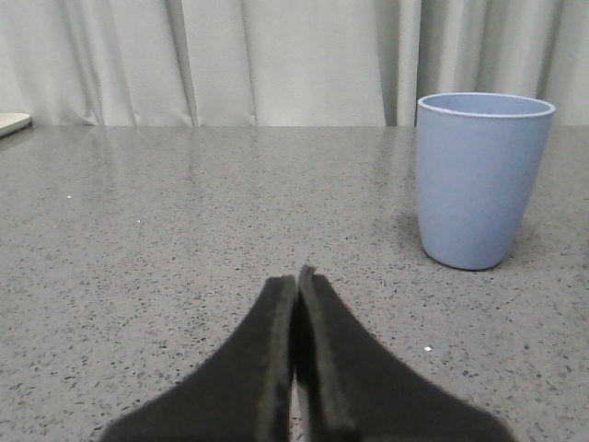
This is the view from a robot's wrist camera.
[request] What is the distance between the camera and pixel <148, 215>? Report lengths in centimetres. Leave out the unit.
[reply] 38.7
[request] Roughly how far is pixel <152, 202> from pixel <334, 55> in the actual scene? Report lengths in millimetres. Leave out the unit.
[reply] 359
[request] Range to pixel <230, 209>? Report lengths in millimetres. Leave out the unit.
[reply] 396
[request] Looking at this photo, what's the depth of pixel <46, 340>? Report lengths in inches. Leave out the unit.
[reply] 9.4
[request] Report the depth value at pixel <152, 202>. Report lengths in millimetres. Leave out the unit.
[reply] 413
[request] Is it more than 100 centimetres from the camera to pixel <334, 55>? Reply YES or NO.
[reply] NO
